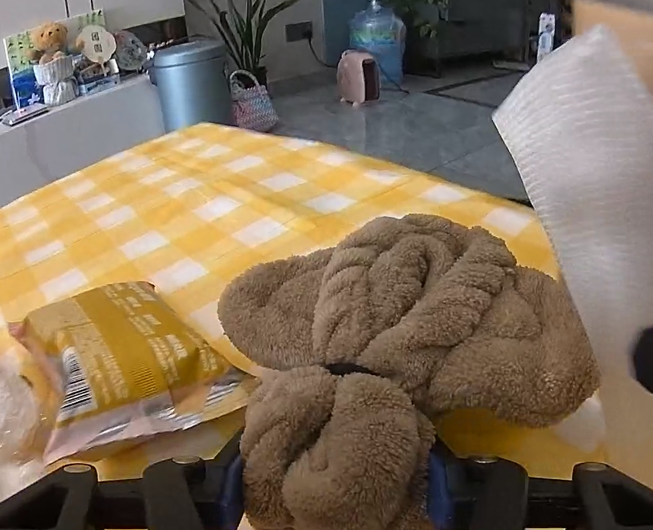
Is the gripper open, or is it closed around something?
Closed around something
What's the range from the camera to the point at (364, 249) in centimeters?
About 15.1 centimetres.
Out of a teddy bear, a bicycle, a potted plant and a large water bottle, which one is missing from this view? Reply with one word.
Bicycle
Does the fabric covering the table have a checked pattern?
Yes, the table is covered with a checked cloth.
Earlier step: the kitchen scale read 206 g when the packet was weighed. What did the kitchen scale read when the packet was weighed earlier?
206 g
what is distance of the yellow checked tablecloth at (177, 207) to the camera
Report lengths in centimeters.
About 36.1 centimetres.
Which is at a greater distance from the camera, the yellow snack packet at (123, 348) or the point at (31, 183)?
The point at (31, 183).
